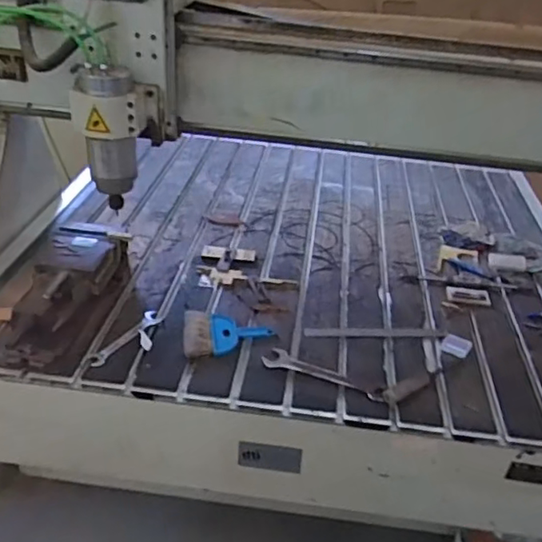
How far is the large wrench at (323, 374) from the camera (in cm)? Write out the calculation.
Edge pixels: (263, 355), (382, 392)
True size parallel to the image plane ≈ 24.2 cm
Size in pixels = √((382 − 263)² + (392 − 355)²) = 125 px
Focal length ≈ 580 px
Depth = focal length × true size / size in pixels = 580 × 24.2 / 125 = 112.3 cm
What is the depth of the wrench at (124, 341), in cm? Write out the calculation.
Edge pixels: (95, 367), (162, 318)
True size parallel to the image plane ≈ 17.0 cm
Size in pixels = √((162 − 95)² + (367 − 318)²) = 83 px
Depth = focal length × true size / size in pixels = 580 × 17.0 / 83 = 118.8 cm
